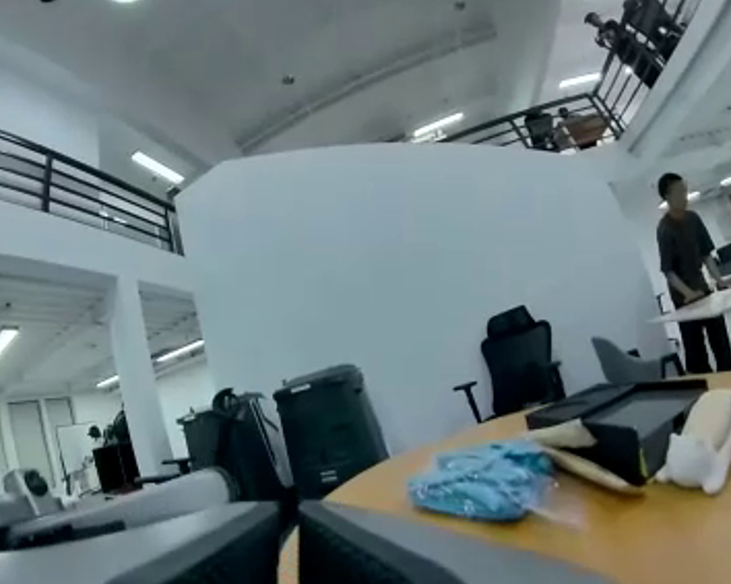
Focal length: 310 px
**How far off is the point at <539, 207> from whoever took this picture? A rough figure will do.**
2.5 m from the camera.

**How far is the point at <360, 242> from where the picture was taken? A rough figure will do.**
Estimated at 2.6 m.

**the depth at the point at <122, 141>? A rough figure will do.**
Around 3.2 m.

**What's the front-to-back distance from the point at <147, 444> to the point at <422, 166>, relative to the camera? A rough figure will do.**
Estimated 0.9 m.

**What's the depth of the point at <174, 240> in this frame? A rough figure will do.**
Looks like 3.2 m.

